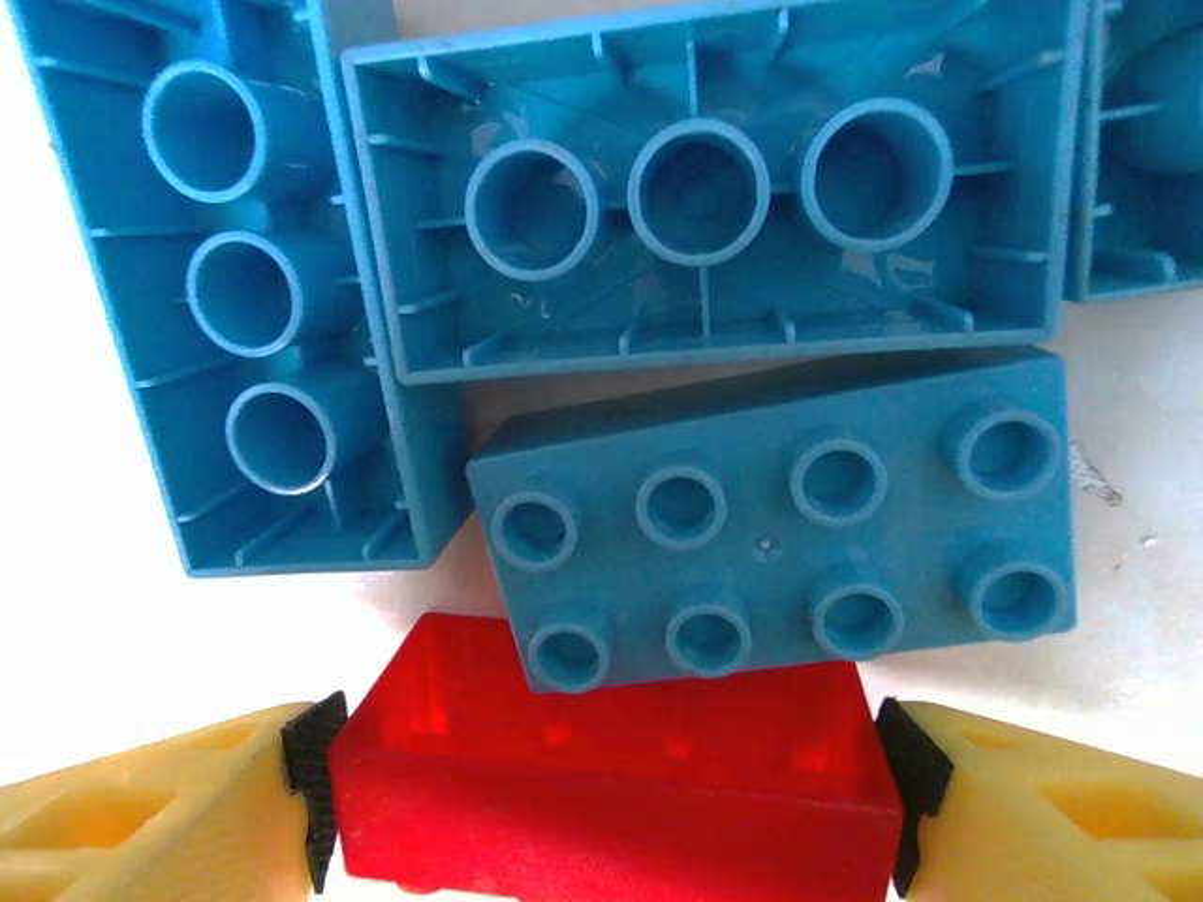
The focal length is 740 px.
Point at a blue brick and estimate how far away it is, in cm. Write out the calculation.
Location: (754, 179)
Endpoints: (369, 206), (1070, 159)
Span in pixels = √((1070 − 369)² + (206 − 159)²) = 703 px
Physical span ≈ 6.3 cm
Depth = focal length × physical span ÷ span in pixels = 740 × 6.3 ÷ 703 = 6.6 cm
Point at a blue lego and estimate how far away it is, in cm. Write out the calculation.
Location: (858, 508)
Endpoints: (490, 551), (1067, 483)
Span in pixels = √((1067 − 490)² + (551 − 483)²) = 581 px
Physical span ≈ 6.1 cm
Depth = focal length × physical span ÷ span in pixels = 740 × 6.1 ÷ 581 = 7.8 cm
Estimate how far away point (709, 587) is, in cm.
8.3
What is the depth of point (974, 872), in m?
0.07
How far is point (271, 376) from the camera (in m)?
0.09
